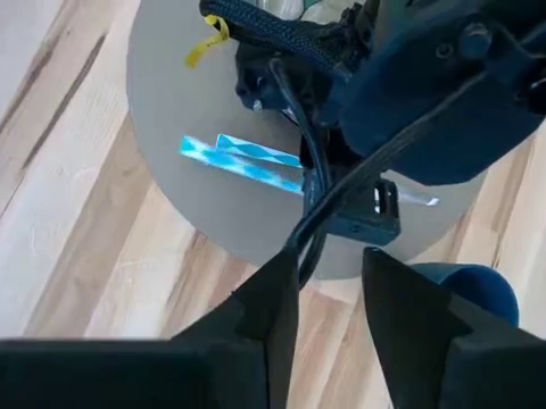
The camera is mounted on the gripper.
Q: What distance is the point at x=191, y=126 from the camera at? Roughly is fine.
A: Approximately 13 in
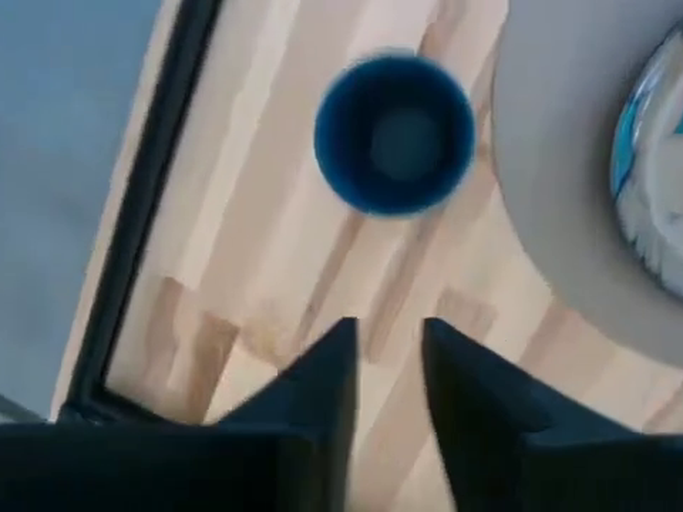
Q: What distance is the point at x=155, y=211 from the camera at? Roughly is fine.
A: Approximately 15 in
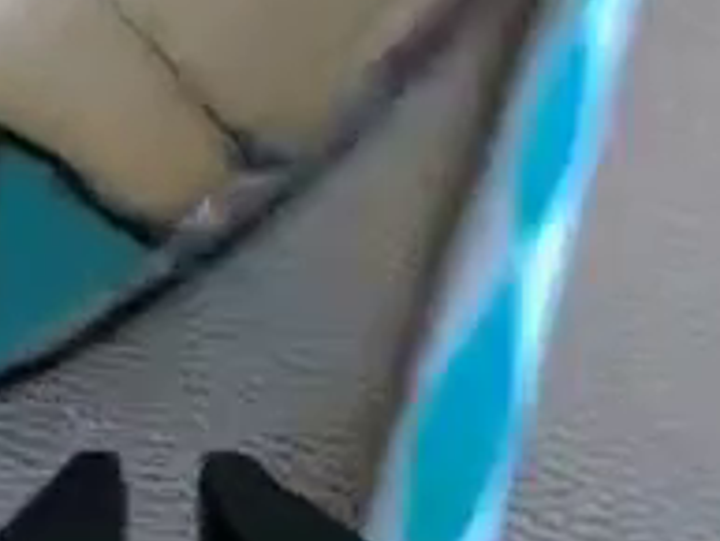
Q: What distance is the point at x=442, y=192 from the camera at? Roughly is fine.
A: Approximately 5 in
